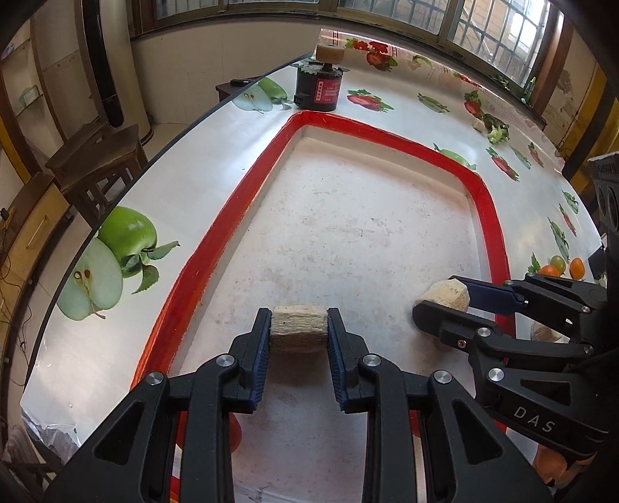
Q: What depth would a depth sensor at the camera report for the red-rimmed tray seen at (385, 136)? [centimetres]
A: Roughly 19.8 centimetres from the viewpoint.
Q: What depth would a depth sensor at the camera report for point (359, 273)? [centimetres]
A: Roughly 14.8 centimetres from the viewpoint.
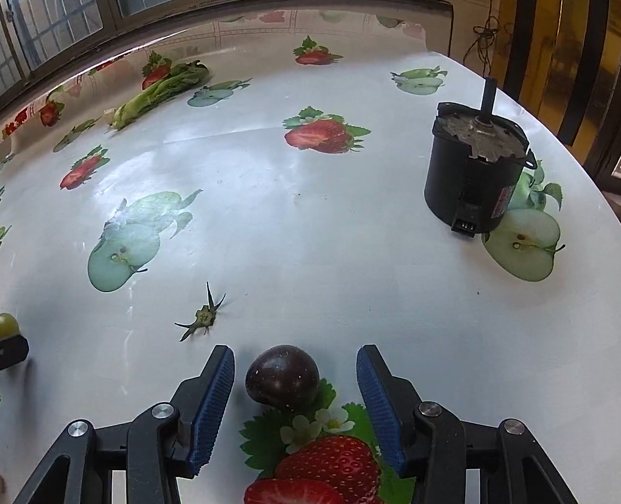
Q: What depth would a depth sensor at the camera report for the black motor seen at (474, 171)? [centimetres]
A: Roughly 13.7 centimetres from the viewpoint.
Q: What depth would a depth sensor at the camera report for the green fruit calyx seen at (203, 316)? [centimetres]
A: Roughly 14.2 centimetres from the viewpoint.
